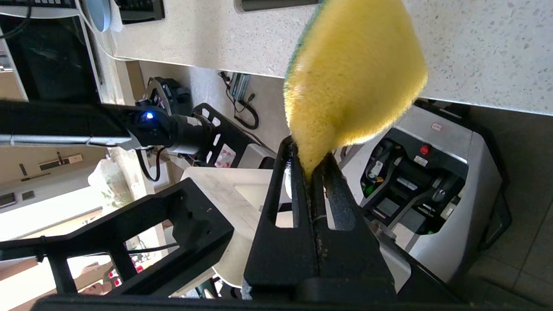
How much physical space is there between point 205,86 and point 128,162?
104.7 centimetres

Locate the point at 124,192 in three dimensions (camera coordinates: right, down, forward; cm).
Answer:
(-84.5, 20.2, 153.5)

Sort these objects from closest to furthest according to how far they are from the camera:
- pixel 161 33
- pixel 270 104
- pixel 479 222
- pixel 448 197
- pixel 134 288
pixel 134 288 → pixel 161 33 → pixel 479 222 → pixel 448 197 → pixel 270 104

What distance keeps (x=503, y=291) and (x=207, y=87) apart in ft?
6.984

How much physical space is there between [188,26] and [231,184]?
1.399 ft

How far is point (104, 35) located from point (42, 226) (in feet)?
8.798

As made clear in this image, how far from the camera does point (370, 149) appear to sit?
1.058 meters

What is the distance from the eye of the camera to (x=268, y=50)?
440 millimetres

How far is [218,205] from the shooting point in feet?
0.939

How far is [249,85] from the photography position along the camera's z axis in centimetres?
188.6

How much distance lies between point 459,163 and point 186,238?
0.853 meters

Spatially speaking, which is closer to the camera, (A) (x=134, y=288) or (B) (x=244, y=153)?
(A) (x=134, y=288)

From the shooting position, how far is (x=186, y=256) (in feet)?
0.792

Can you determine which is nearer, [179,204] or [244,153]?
[179,204]

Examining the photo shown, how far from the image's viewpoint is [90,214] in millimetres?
3044

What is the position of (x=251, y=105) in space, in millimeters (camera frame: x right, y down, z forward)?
(-178, -351, 1927)

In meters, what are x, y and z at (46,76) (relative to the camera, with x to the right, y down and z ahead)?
(-0.949, -0.327, 1.138)

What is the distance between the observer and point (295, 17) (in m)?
0.383

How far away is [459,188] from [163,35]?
105.1 centimetres

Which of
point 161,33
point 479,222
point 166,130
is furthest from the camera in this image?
point 479,222

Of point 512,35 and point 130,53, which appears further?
point 130,53

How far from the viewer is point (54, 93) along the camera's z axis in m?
1.170

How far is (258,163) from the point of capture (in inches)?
21.44
